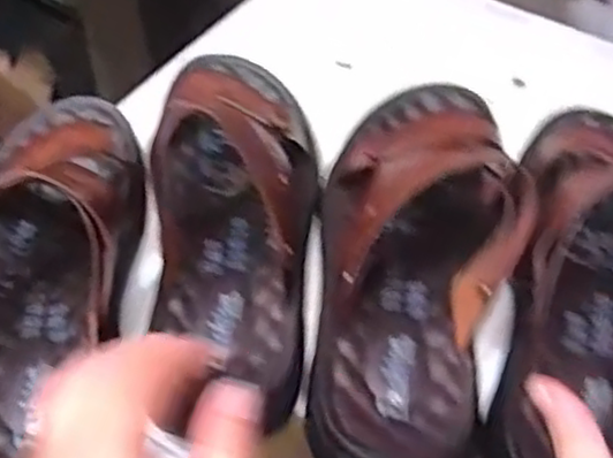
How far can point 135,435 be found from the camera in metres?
0.287

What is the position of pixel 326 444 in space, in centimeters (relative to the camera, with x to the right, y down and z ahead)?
(1.0, 11.1, 39.5)

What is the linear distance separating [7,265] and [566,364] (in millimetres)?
325

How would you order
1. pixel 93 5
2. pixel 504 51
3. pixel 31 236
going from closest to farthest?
pixel 31 236
pixel 504 51
pixel 93 5

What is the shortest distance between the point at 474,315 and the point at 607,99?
27.9 centimetres

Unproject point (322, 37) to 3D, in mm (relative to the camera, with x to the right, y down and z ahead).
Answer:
(11, -154, 663)

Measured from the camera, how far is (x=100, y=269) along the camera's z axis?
395mm

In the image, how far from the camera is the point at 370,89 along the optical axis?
0.628 m

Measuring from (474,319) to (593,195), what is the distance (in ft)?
0.284

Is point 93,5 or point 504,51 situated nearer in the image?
point 504,51

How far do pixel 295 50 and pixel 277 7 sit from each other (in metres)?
0.053

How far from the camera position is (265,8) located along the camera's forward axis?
2.213 feet

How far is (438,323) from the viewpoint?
17.42 inches

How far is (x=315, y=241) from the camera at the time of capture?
0.514 m

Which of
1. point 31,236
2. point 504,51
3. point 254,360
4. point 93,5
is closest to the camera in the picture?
point 254,360

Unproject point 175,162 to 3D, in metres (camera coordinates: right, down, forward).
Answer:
(-0.088, -0.043, 0.523)

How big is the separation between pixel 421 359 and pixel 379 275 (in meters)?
0.060

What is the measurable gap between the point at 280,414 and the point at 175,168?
0.604 ft

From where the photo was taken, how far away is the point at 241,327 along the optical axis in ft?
1.435

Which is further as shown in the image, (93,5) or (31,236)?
(93,5)

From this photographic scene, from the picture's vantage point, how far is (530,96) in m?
0.629

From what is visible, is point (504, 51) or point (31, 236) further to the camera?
point (504, 51)

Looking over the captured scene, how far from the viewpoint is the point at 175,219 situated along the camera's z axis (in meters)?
0.501
